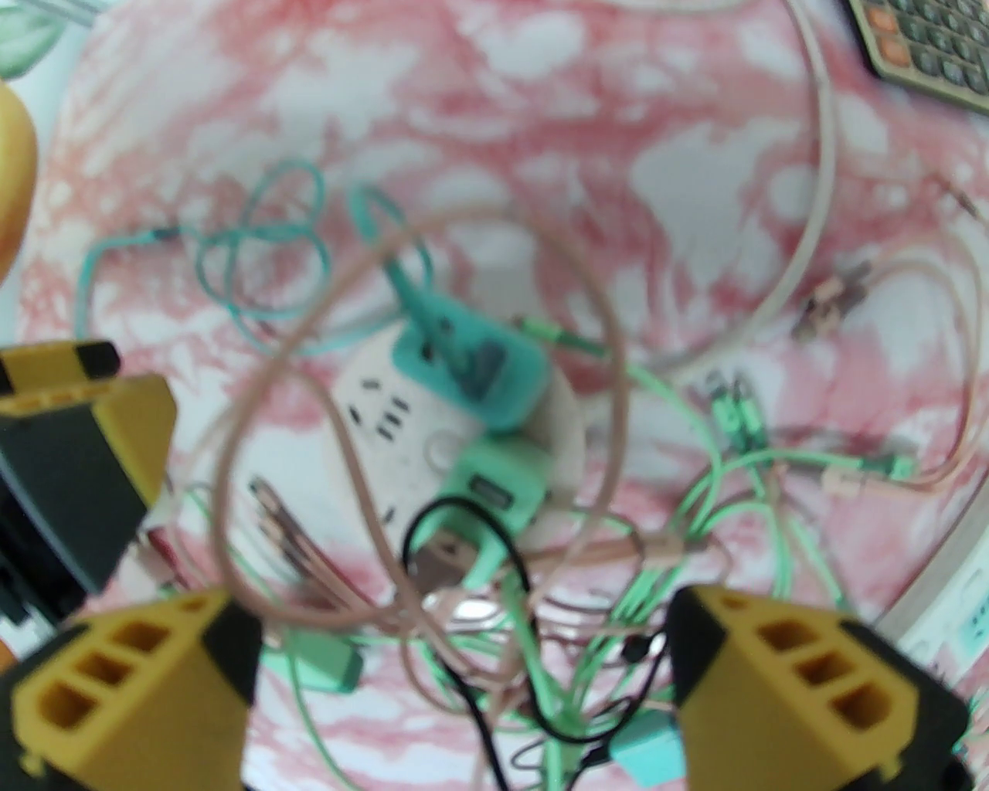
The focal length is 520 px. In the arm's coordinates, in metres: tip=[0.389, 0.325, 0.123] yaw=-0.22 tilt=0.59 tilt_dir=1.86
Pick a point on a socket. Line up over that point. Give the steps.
Socket: pixel (378, 433)
Spot straight below the gripper: (519, 568)
Offset right in the picture ≈ -0.063 m
Offset up in the picture ≈ 0.031 m
Picture right, in the arm's axes = (cos(yaw), sin(yaw)) = (cos(-0.22), sin(-0.22)) = (0.976, -0.218)
Picture up, in the arm's axes = (-sin(yaw), cos(yaw)) = (0.218, 0.976)
Move = offset right * picture right + offset up * picture up = -0.063 * (0.976, -0.218) + 0.031 * (0.218, 0.976) = (-0.055, 0.044) m
New position = tip + move = (0.389, 0.325) + (-0.055, 0.044) = (0.334, 0.369) m
Length of the move = sqrt((-0.055)^2 + 0.044^2) = 0.070 m
Lined up to begin with (within 0.02 m)? 0.070 >= 0.02, so no
